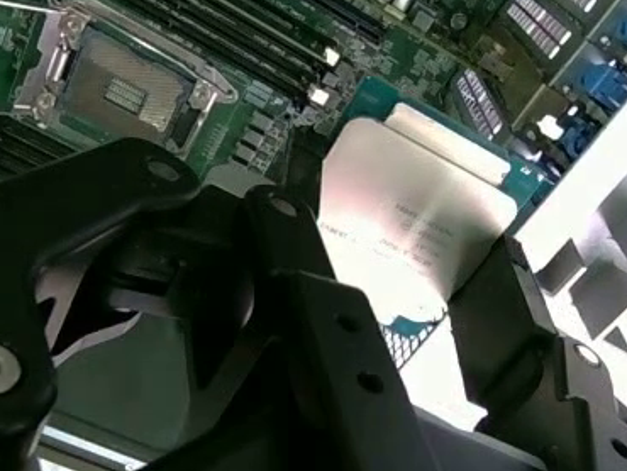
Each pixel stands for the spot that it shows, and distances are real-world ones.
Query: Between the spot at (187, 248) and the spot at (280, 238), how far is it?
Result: 1.5 centimetres
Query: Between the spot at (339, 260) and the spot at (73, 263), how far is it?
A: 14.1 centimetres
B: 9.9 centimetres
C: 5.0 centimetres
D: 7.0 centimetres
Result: D
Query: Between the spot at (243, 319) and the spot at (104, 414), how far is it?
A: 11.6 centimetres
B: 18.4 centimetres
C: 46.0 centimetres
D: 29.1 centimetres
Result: D
